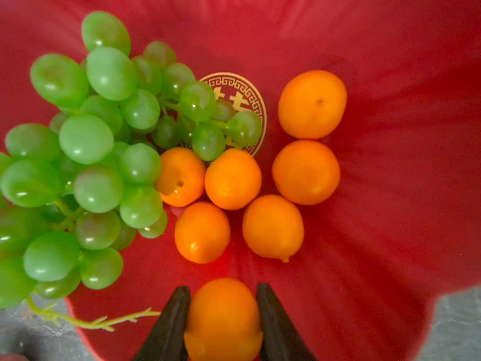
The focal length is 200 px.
If the next step is grabbing the glossy orange fake fruit at (304, 166), which way, right or left in the camera image, should the gripper head?
right
If the red bowl at (411, 235) were dragged vertically to the bottom of the photo, would the bottom-right quarter contain it?
yes
